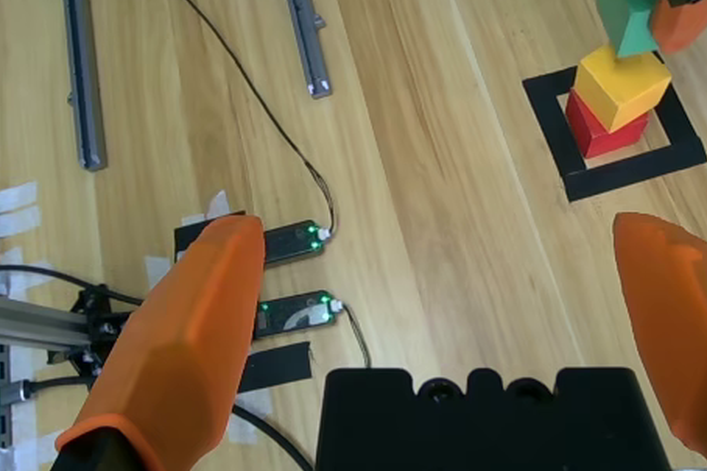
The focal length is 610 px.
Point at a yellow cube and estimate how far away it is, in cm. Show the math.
Location: (619, 88)
Edge pixels: (596, 50), (646, 112)
Size in the image = √((646 − 596)² + (112 − 50)²) = 80 px
Real size ≈ 5.1 cm
Depth = focal length × real size ÷ size in the image = 610 × 5.1 ÷ 80 = 38.9 cm
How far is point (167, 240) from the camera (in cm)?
45.6
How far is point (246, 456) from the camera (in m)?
0.401
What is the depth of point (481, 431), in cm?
7.4
